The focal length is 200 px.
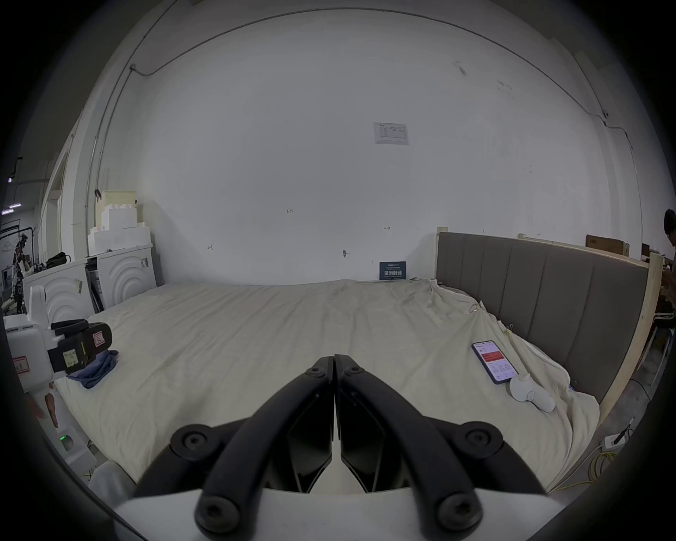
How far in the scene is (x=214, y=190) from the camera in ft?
3.85

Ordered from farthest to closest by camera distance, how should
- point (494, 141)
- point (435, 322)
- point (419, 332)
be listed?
point (494, 141) → point (435, 322) → point (419, 332)

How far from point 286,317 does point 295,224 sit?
0.68 metres

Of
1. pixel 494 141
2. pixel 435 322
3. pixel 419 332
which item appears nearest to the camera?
pixel 419 332

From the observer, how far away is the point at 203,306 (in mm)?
816

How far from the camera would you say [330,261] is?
1260mm

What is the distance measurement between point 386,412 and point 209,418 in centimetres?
42.4

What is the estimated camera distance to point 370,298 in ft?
2.98

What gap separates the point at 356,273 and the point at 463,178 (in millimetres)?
1001

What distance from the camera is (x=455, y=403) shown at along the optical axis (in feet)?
0.99

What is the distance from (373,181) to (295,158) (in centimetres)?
52.1

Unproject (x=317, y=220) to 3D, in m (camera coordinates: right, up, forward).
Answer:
(-0.131, 0.314, 1.211)

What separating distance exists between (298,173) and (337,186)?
265 mm

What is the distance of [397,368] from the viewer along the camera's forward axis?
1.430ft

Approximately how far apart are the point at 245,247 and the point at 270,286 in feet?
1.12

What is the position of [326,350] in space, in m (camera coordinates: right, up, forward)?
(-0.032, -0.221, 0.527)

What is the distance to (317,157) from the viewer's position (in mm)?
1126

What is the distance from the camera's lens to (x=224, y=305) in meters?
0.85

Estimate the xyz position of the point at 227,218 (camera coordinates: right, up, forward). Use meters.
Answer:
(-0.766, 0.362, 1.218)

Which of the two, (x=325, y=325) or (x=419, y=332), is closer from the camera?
(x=419, y=332)

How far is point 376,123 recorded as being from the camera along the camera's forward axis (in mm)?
1063

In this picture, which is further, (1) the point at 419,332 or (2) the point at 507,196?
(2) the point at 507,196

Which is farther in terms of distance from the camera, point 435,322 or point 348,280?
point 348,280
